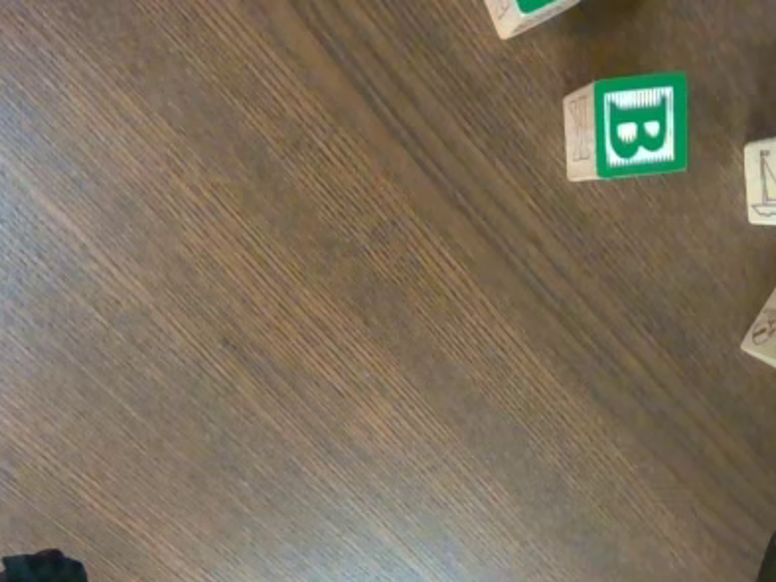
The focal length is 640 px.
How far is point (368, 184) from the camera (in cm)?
23.1
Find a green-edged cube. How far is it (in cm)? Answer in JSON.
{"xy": [626, 111], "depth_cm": 20.1}
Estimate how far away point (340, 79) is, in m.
0.222
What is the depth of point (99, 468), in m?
0.249
